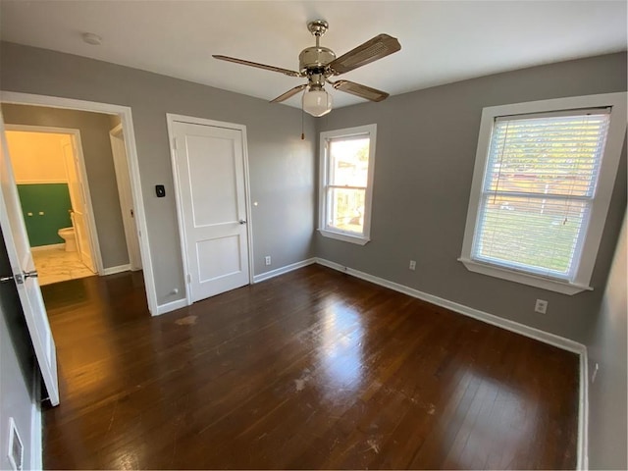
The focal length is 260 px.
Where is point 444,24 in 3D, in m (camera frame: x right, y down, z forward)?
(0.80, -1.30, 1.61)

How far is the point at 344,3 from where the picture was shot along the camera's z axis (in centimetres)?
144

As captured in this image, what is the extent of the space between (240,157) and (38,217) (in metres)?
4.66

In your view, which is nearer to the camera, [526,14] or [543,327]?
[526,14]

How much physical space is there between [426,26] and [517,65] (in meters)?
1.12

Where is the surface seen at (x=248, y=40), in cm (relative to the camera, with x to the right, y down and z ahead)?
(-46, -138, 185)

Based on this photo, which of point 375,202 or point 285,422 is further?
point 375,202

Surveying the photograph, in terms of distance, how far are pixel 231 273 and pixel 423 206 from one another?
2.52m

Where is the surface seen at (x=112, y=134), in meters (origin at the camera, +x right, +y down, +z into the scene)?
(-2.79, -1.39, 3.61)

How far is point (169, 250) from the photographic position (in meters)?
2.81

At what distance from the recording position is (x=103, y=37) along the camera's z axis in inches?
70.9

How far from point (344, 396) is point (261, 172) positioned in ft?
8.93

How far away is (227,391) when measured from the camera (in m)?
1.84

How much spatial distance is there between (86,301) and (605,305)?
16.0ft

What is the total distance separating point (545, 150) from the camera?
7.26 ft

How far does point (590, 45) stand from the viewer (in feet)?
5.92

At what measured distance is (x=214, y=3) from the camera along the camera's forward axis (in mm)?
1450

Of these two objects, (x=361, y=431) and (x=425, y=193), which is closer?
(x=361, y=431)

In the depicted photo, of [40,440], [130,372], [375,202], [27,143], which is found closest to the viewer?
[40,440]

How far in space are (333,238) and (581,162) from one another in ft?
9.27

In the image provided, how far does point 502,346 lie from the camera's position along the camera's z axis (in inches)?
91.7

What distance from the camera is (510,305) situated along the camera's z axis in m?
2.56

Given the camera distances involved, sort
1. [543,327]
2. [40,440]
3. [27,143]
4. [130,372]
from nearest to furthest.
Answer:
[40,440] → [130,372] → [543,327] → [27,143]
